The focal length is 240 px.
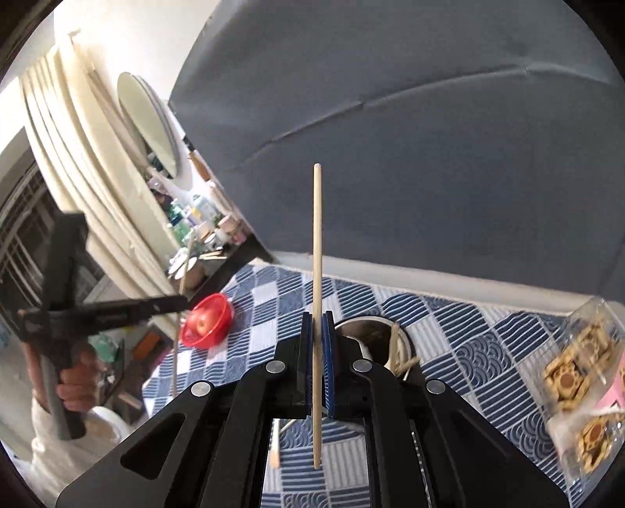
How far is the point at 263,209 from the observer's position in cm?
64.2

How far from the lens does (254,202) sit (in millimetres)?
641

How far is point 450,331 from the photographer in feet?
1.01

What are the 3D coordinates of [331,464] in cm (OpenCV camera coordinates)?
(2.8, 27.9, 23.7)

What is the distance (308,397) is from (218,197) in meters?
0.76

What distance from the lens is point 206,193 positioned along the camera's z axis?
79.8 centimetres

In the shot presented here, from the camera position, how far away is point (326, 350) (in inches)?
3.64

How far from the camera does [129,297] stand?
3.339 feet

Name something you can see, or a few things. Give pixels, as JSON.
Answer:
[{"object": "clear snack package", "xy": [581, 375]}]

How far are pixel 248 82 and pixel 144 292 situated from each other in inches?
47.14

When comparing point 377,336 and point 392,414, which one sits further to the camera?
point 377,336

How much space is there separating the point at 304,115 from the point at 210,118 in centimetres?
30.1

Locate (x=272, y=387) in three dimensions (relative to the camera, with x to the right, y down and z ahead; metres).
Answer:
(-0.013, 0.043, 0.072)

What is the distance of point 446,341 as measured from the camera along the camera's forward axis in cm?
30.0

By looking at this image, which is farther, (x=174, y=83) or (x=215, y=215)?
(x=215, y=215)

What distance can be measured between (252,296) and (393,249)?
399 millimetres

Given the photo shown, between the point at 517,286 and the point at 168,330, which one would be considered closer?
the point at 517,286

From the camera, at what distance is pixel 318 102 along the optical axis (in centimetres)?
28.9
